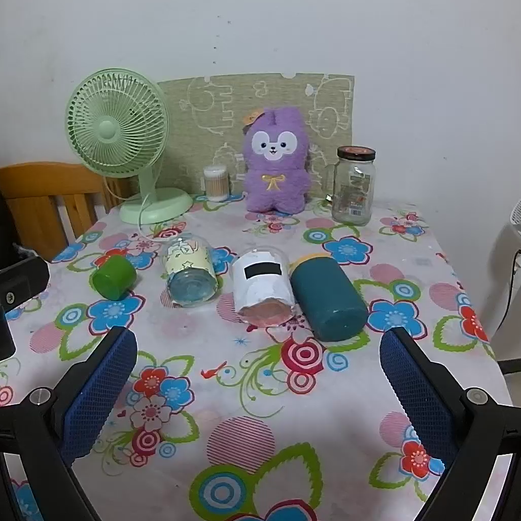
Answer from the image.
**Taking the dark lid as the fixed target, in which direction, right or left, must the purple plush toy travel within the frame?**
Right

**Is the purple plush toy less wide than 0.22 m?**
Yes

